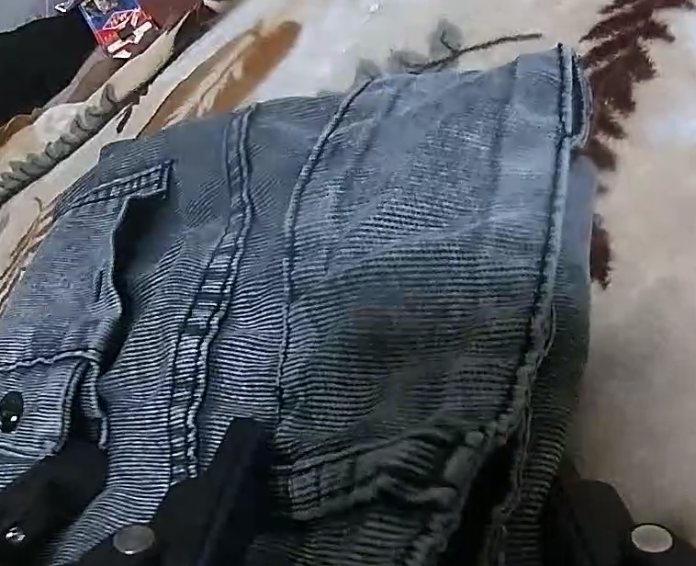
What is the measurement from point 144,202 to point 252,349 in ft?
0.32

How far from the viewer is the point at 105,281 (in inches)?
7.12

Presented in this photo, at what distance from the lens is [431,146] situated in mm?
133

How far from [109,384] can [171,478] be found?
0.04 meters

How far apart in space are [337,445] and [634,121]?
0.476 feet

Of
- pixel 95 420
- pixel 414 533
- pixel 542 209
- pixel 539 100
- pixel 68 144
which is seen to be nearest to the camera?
pixel 414 533

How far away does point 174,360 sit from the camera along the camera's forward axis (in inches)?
5.85

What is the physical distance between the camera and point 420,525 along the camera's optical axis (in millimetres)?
82

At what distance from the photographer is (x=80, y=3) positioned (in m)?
0.53

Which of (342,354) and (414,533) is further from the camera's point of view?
(342,354)

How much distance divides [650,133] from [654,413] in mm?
93

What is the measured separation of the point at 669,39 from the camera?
0.554 feet

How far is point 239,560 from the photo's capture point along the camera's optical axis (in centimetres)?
8.4

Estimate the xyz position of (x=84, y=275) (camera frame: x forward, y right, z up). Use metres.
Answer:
(0.189, -0.096, 0.003)

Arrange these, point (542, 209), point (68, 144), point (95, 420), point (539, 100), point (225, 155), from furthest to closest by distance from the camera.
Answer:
1. point (68, 144)
2. point (225, 155)
3. point (95, 420)
4. point (539, 100)
5. point (542, 209)

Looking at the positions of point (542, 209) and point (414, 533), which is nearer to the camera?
point (414, 533)

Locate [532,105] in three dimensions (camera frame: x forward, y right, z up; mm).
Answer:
(130, 45, 44)

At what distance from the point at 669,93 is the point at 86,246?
220mm

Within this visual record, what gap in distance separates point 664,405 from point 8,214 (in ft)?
1.80

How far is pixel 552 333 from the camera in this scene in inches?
3.79

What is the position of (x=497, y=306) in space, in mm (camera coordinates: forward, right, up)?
(100, 27, -4)

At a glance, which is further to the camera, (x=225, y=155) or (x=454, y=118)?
(x=225, y=155)

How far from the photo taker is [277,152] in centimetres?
16.7
